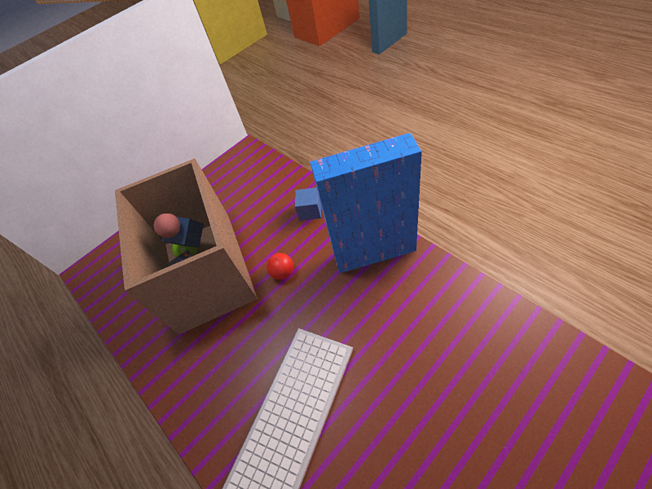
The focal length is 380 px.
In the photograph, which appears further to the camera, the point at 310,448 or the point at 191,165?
the point at 191,165

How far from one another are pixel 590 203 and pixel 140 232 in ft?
5.89

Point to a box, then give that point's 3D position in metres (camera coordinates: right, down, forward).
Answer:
(371, 200), at (0.088, -0.085, 0.750)

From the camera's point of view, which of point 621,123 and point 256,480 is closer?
point 256,480

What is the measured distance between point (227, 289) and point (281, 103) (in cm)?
194.0

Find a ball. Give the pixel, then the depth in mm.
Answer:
(166, 225), 862 mm

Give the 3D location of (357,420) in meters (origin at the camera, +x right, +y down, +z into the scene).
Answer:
(0.060, 0.337, 0.737)

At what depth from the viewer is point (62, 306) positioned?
1.84 m

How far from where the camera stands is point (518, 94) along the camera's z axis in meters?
2.19

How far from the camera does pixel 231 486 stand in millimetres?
691

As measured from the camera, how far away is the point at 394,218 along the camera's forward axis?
81.2 cm

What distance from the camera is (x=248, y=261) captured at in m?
1.00

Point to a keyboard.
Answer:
[291, 416]

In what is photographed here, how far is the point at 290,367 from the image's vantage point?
803 mm

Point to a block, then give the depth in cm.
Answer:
[307, 204], 99.7 cm

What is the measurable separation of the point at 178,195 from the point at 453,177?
1.39 metres

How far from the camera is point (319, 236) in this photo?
1.00 m

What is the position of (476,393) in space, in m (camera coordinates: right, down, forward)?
(0.286, 0.283, 0.731)

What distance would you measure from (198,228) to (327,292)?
1.170 ft

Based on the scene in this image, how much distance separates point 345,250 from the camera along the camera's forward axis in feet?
2.83

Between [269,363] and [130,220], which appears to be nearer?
[269,363]
